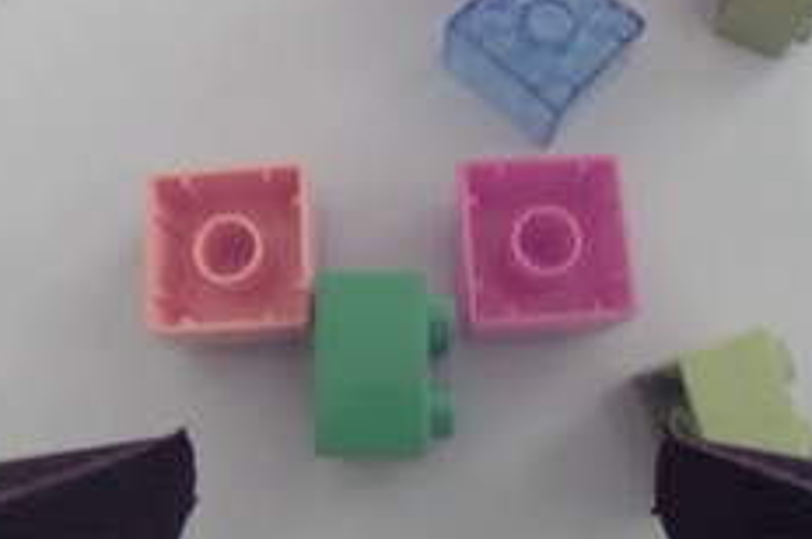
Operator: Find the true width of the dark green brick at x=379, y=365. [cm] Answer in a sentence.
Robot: The estimated width of the dark green brick at x=379, y=365 is 2.0 cm.
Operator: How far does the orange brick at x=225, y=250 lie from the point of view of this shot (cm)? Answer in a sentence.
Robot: The depth of the orange brick at x=225, y=250 is 15.1 cm.
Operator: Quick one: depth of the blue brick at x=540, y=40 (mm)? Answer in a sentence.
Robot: From where the picture was taken, the blue brick at x=540, y=40 is about 160 mm away.
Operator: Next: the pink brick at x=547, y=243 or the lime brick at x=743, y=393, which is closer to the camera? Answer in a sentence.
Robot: Weighing the pink brick at x=547, y=243 against the lime brick at x=743, y=393 for camera distance, the nearer is the lime brick.
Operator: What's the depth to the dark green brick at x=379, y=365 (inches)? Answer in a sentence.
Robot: Relative to the camera, the dark green brick at x=379, y=365 sits at a depth of 5.2 in.
